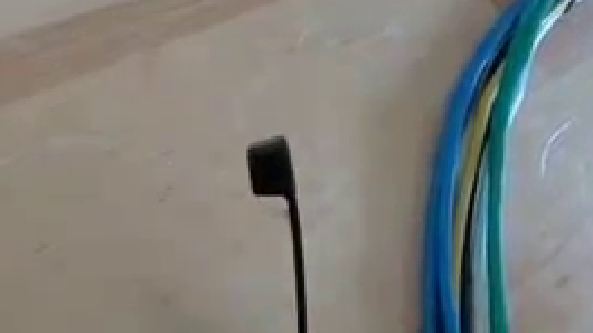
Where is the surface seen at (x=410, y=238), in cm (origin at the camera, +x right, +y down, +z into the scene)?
(2.1, 1.4, 14.3)

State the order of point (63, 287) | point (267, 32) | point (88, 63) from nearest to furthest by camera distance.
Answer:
1. point (63, 287)
2. point (88, 63)
3. point (267, 32)

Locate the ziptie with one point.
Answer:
(271, 168)

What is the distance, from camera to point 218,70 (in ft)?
0.469

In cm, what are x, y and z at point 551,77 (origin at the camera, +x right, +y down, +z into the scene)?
(5.9, -2.0, 18.1)

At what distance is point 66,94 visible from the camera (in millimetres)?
127

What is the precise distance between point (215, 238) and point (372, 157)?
3.9 centimetres

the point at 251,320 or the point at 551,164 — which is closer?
the point at 251,320

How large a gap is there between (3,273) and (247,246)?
0.042 meters

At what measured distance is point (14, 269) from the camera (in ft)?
0.357

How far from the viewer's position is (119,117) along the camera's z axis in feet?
0.424

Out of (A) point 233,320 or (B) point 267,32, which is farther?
(B) point 267,32

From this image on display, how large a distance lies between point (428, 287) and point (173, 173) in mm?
52

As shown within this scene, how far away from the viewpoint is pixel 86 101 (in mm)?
128

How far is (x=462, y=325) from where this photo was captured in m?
0.136

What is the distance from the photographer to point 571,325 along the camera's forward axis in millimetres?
148

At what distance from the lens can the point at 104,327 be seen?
0.361 ft
